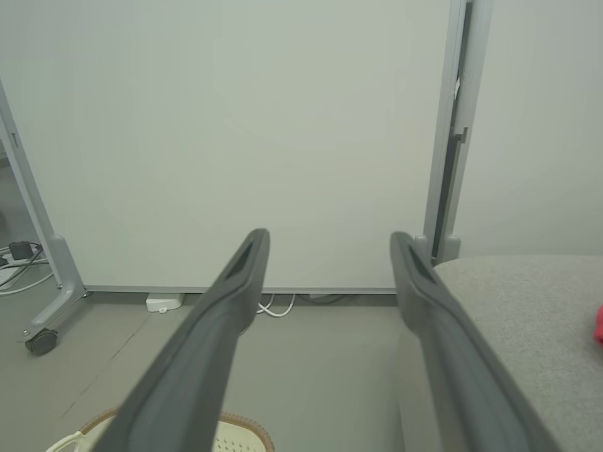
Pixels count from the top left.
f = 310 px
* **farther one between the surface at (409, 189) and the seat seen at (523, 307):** The surface at (409, 189).
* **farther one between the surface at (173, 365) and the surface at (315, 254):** The surface at (315, 254).
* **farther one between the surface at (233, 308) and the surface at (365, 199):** The surface at (365, 199).
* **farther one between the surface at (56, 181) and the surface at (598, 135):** The surface at (56, 181).
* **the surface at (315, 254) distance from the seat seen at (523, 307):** 523 mm.
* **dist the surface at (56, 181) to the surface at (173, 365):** 942 mm.
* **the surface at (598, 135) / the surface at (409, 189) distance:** 423 mm.
